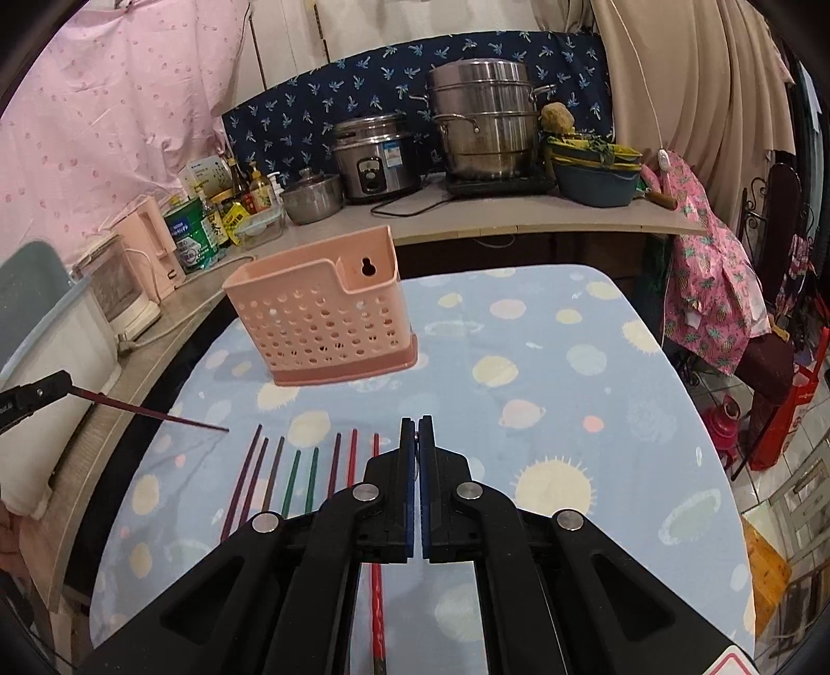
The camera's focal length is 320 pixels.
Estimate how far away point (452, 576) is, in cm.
18.4
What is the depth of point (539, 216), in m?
0.587
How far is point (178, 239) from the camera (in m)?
0.663
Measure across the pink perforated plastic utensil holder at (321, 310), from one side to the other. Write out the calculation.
Physical span ≈ 15.9 cm
Edges: (303, 245), (336, 381)
Apparent span = √((336 - 303)² + (381 - 245)²) = 140 px
